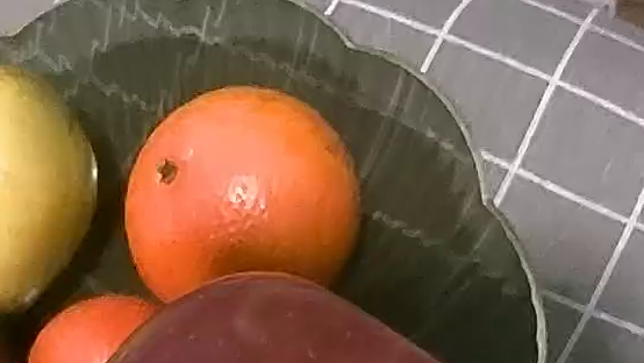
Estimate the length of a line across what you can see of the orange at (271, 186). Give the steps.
True span ≈ 6.0 cm
Opposite edges: (126, 200), (355, 179)
Span in the image = √((355 - 126)² + (200 - 179)²) = 230 px
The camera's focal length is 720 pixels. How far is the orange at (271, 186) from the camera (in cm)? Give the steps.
Distance = focal length × true span / span in the image = 720 × 6.0 / 230 = 18.8 cm
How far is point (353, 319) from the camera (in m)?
0.10
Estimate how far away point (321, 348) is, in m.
0.09
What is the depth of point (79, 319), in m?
0.18
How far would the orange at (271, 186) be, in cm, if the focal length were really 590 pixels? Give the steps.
Distance = focal length × true span / span in the image = 590 × 6.0 / 230 = 15.4 cm
